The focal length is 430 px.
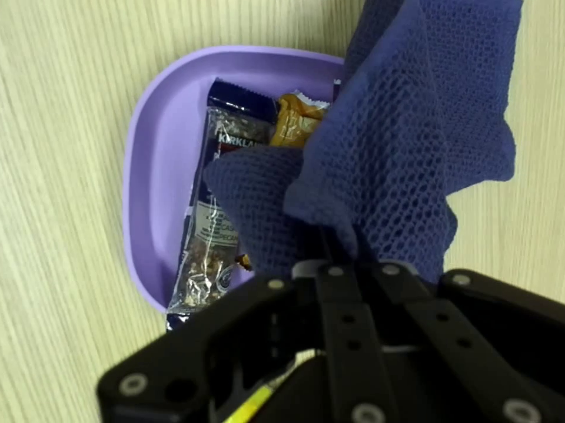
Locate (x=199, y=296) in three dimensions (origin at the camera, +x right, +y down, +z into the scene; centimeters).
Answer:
(-5.4, 5.5, 27.4)

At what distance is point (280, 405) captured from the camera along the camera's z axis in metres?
0.081

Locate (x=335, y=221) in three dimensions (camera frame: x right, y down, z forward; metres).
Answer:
(0.019, 0.004, 0.156)

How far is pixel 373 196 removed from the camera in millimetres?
170

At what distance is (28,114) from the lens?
24.6 centimetres

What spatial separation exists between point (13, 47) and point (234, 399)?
23.4cm

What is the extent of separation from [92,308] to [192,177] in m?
0.116

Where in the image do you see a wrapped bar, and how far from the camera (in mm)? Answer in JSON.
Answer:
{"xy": [213, 235], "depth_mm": 267}

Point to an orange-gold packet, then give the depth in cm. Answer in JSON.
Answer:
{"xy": [294, 120], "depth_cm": 26.5}

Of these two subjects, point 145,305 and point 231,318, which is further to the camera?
point 145,305

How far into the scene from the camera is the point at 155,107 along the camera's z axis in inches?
9.90

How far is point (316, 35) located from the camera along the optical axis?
0.277 metres

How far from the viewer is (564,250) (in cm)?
39.6

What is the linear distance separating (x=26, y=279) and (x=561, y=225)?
42.5 centimetres

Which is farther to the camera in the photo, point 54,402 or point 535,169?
point 535,169

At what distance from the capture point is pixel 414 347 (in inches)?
3.85

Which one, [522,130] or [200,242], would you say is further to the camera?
[522,130]

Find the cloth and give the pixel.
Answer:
[399,123]

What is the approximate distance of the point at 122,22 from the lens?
9.63 inches

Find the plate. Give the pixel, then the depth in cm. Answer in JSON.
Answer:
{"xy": [135, 176], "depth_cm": 25.4}

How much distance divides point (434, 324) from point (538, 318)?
30 mm
